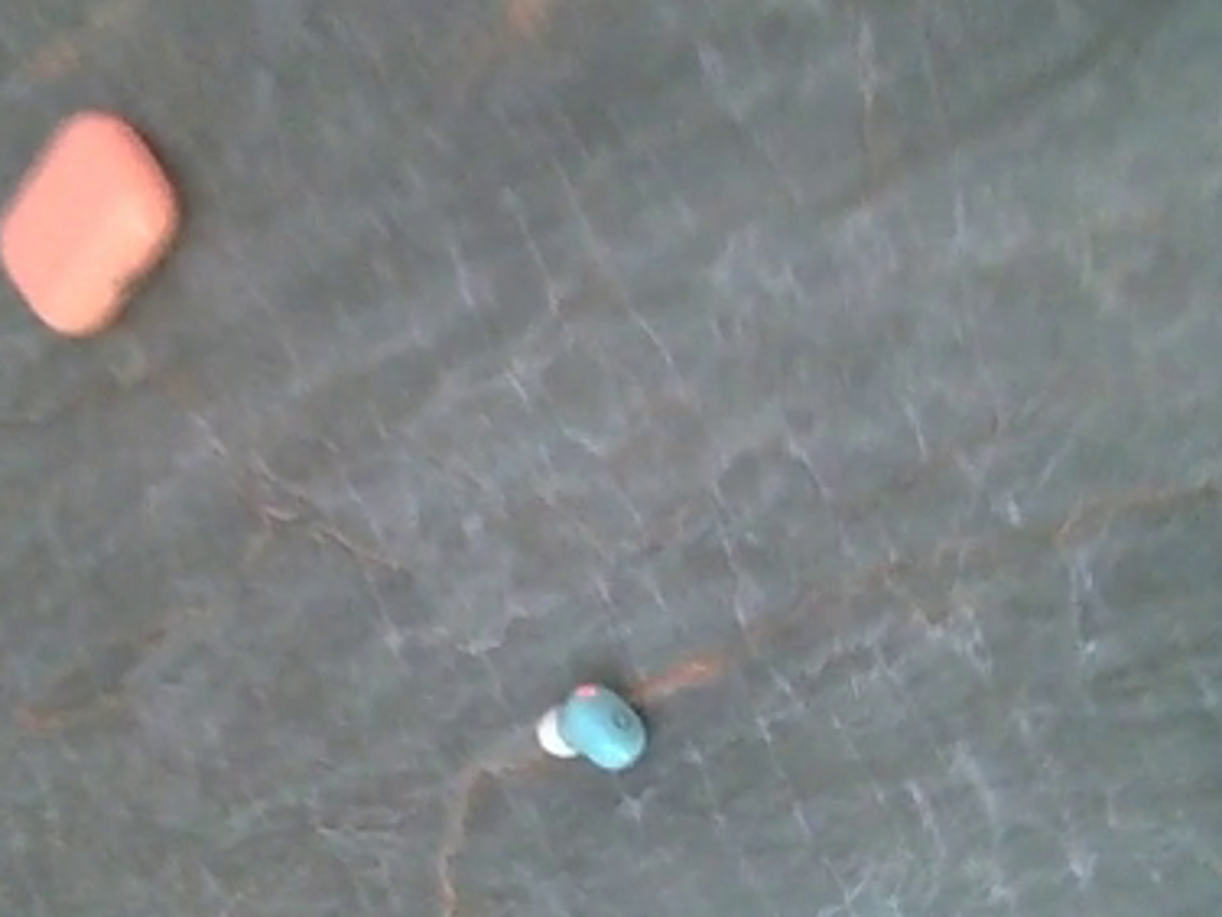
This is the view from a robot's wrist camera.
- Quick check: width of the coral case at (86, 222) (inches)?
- 2.4 in.
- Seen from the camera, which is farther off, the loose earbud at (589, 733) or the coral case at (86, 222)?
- The coral case.
